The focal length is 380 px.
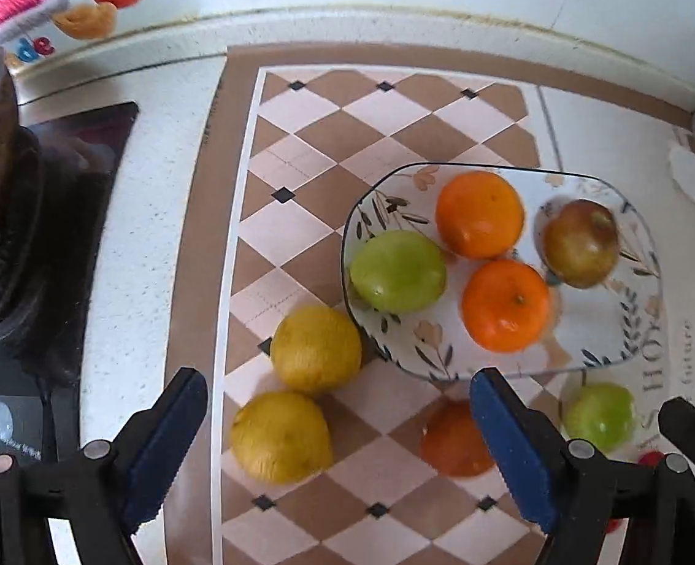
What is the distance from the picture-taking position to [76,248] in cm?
28.4

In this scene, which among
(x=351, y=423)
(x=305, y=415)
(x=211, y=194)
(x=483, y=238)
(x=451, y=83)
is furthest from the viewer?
(x=451, y=83)

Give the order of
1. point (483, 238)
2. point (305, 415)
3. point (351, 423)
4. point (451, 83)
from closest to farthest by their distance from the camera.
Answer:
point (305, 415) < point (483, 238) < point (351, 423) < point (451, 83)

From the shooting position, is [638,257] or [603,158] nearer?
[638,257]

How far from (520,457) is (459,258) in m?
0.213

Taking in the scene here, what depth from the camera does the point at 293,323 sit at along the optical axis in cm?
22.6

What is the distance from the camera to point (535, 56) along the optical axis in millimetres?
322

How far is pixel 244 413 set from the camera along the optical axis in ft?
0.691

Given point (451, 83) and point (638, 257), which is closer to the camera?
point (638, 257)

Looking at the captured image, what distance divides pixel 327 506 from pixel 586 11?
513mm

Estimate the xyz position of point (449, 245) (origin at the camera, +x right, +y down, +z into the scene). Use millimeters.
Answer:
(71, -25, 255)

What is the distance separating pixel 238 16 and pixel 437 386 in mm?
386

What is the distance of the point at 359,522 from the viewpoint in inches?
9.39

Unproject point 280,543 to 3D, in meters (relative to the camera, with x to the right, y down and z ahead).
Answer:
(-0.049, 0.200, 0.234)

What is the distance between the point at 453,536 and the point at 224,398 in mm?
207

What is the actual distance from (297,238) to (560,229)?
196 mm

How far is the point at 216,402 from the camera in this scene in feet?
0.852

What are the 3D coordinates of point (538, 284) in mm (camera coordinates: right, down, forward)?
(125, 3, 223)

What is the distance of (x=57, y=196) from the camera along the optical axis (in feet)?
0.973

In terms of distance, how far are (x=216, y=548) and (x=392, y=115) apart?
399mm

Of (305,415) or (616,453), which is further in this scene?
(616,453)

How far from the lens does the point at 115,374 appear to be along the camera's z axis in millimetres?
263

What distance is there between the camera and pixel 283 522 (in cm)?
23.8
